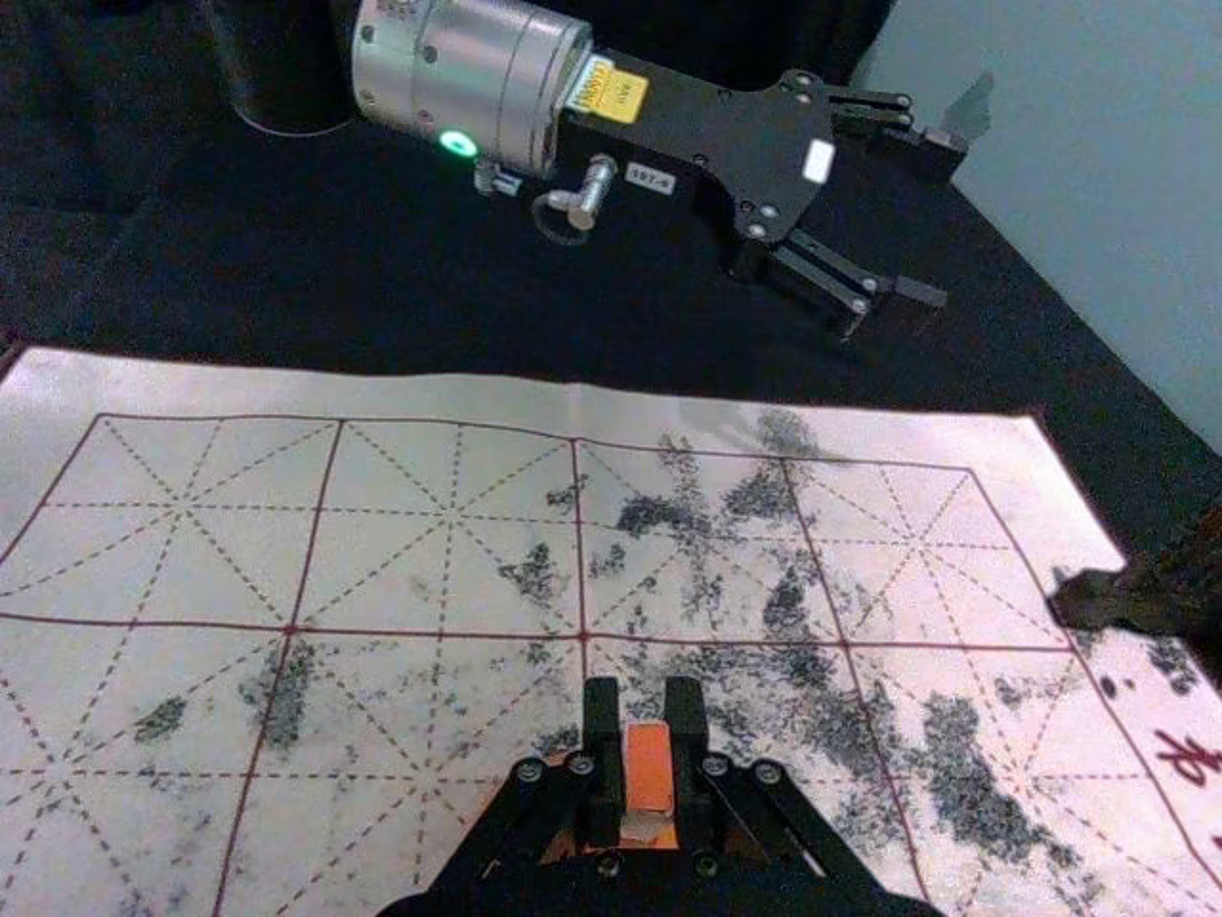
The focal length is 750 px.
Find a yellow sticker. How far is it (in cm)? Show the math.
Position in the image: (621, 98)
Endpoints: (582, 81), (641, 104)
Apparent size = sqrt((641 - 582)^2 + (104 - 81)^2) = 63 px
Real size: about 2.3 cm
Distance from the camera = focal length * real size / apparent size = 750 * 2.3 / 63 = 27.4 cm
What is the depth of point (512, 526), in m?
0.29
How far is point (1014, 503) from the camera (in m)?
0.35
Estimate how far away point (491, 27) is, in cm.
25.6
